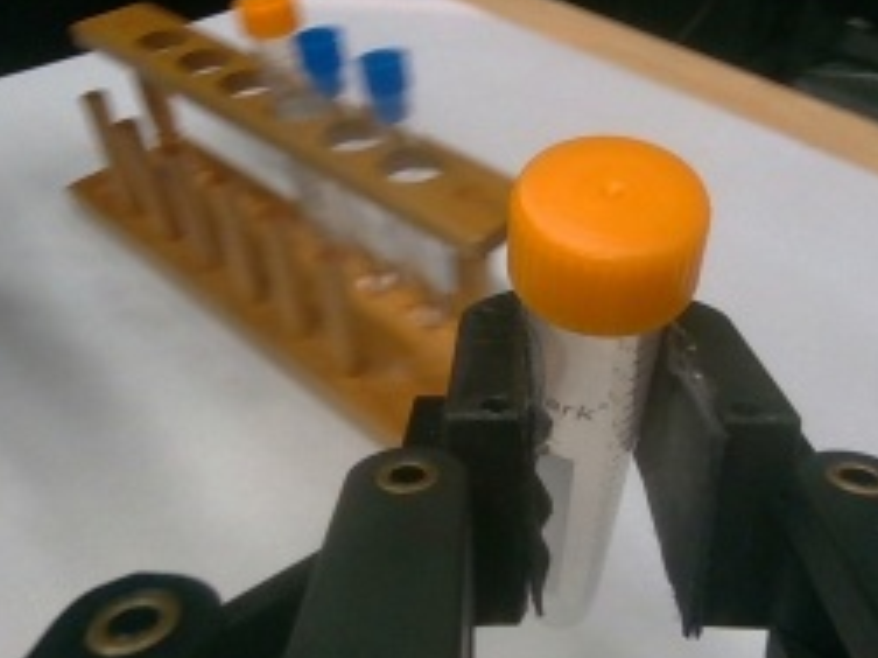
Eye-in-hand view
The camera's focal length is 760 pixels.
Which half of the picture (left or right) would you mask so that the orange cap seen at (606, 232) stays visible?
Left
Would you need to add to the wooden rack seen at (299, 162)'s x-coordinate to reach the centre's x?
Yes
